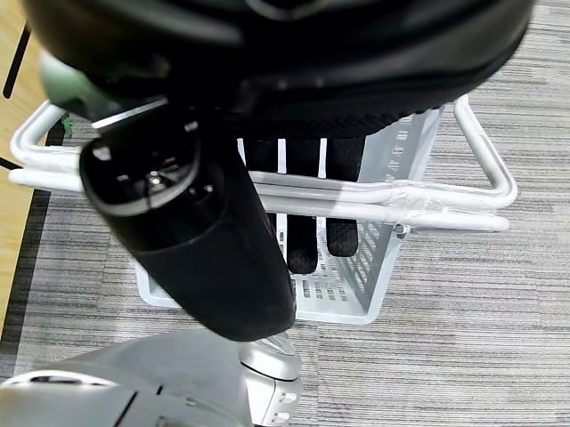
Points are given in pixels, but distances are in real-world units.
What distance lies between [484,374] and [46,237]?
1.01 meters

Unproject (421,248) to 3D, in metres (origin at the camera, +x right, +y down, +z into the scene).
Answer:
(0.316, 0.063, 0.618)

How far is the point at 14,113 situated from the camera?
0.53 m

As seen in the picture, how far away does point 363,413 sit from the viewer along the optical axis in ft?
1.79

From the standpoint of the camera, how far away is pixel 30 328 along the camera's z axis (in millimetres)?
590

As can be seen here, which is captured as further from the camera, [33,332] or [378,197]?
[33,332]

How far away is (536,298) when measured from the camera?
0.58 metres

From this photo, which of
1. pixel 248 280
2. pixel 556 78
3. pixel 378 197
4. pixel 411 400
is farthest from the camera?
pixel 556 78

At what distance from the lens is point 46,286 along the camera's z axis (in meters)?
0.61

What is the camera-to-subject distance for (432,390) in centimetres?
54.9

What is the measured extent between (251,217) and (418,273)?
63.7cm

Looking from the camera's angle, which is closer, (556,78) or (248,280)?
(248,280)

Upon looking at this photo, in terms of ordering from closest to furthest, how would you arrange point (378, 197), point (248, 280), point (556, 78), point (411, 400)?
point (248, 280)
point (378, 197)
point (411, 400)
point (556, 78)

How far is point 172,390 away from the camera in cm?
9.4

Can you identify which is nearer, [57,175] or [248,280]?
[248,280]

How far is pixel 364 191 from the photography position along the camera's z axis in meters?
0.10

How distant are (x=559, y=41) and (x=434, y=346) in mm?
925

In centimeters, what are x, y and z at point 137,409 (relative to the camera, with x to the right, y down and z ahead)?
(-4.3, 5.5, 7.8)

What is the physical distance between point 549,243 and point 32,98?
1184 mm

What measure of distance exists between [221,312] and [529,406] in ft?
2.56

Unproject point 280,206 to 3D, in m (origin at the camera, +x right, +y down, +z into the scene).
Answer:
(-0.001, -0.006, 0.103)

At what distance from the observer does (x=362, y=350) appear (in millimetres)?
572

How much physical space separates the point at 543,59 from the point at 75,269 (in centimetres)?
132.5
